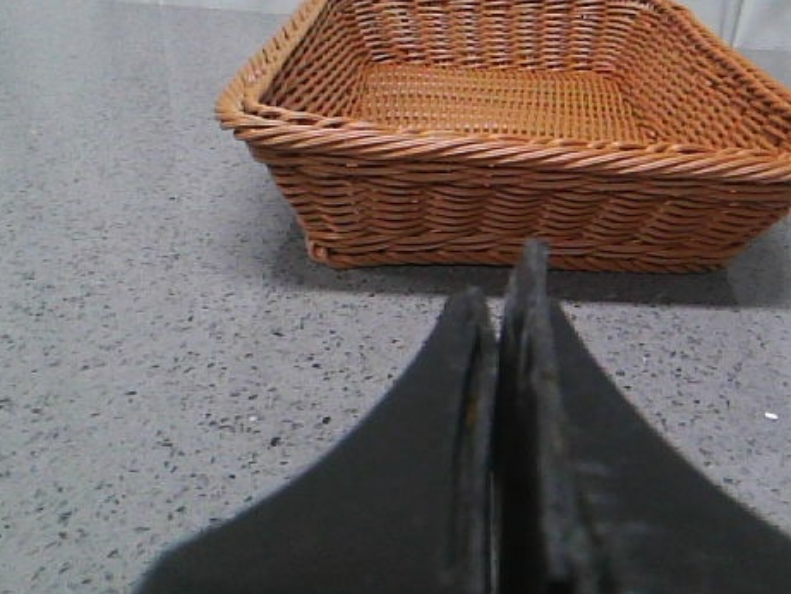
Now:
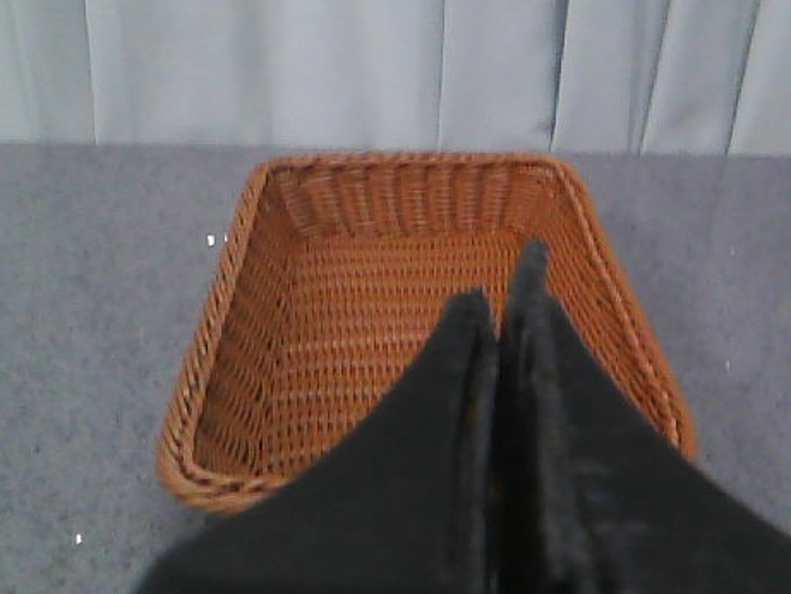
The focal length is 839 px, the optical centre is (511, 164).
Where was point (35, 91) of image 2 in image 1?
out of view
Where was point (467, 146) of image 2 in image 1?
hidden
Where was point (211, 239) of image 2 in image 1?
hidden
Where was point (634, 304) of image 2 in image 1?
[757, 71]
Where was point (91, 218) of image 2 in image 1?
[151, 45]
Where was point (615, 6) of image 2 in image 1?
out of view
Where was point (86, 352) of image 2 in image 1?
[138, 122]
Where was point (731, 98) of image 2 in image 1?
out of view
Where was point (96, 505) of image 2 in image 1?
[139, 220]
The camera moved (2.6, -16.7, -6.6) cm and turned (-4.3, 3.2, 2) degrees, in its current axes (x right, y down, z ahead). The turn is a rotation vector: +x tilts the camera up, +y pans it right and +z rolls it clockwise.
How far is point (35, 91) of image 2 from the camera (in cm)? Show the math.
In image 1: out of view, so can't triangulate
Depth by eye ~ 75.8 cm
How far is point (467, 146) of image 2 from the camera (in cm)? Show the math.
In image 1: hidden, so can't triangulate
Depth by eye ~ 83.8 cm
